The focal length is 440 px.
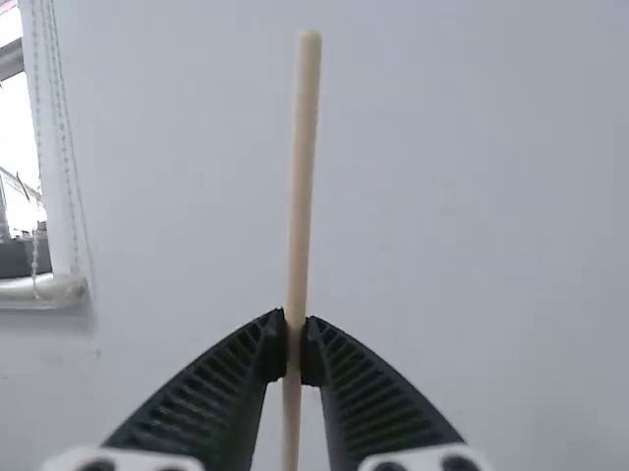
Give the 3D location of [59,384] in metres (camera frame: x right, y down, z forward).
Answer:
(-0.331, 0.186, 0.556)

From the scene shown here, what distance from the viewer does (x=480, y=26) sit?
301 mm

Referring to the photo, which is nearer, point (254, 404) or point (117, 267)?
point (254, 404)

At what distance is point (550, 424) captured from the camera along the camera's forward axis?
310 millimetres

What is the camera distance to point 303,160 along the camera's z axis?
12.2 cm

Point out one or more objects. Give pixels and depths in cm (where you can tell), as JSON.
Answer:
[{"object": "pale wall", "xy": [473, 197], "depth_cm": 31.6}, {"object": "stick", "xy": [303, 147], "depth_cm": 12.1}, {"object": "window", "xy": [20, 147]}]

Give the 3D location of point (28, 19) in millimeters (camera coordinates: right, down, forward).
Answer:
(-329, -242, 490)

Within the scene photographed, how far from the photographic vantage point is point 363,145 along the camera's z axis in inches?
13.69

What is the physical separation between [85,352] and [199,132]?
0.308 meters

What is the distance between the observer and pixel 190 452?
7.7cm

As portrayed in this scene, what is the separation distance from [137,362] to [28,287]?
163 millimetres

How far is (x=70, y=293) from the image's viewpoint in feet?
1.674

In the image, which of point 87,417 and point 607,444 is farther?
point 87,417

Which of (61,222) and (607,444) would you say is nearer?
(607,444)

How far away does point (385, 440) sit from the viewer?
81mm

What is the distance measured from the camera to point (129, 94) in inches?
17.76

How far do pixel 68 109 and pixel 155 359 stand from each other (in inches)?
11.50

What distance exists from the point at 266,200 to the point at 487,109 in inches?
7.64
